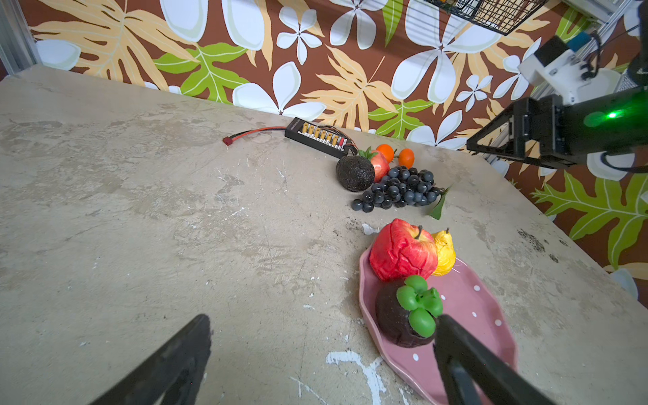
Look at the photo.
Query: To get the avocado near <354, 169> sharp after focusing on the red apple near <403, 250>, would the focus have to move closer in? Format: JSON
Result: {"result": "no"}
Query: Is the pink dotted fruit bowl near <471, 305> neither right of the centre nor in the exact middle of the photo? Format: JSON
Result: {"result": "no"}
